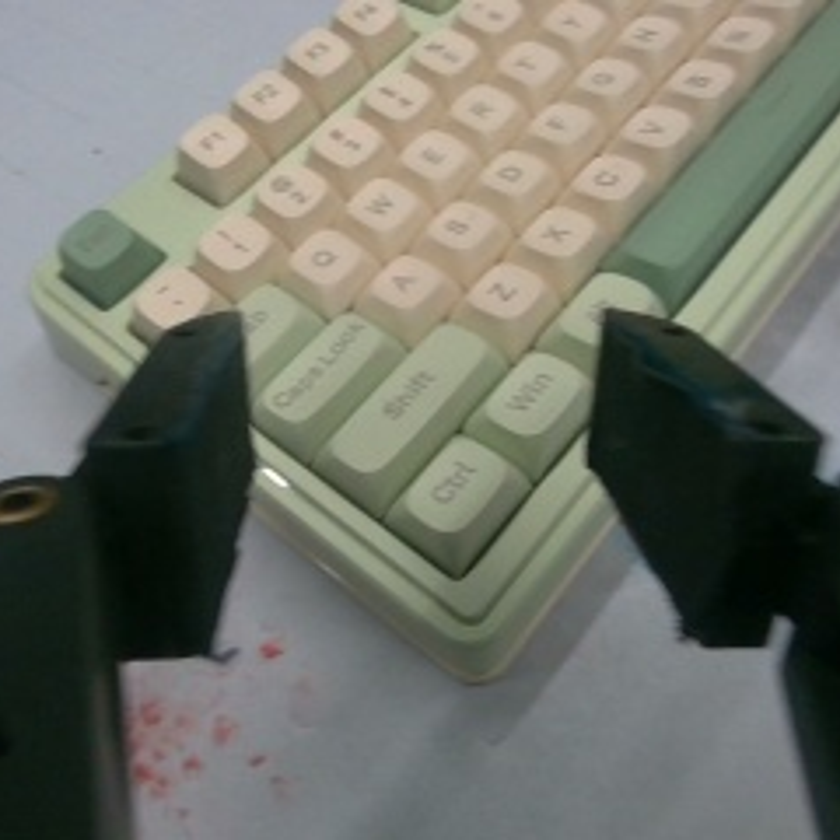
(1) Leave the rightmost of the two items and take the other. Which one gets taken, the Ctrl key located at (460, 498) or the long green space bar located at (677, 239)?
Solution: the Ctrl key
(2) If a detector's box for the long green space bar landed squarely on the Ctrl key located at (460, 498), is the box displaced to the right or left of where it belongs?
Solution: left
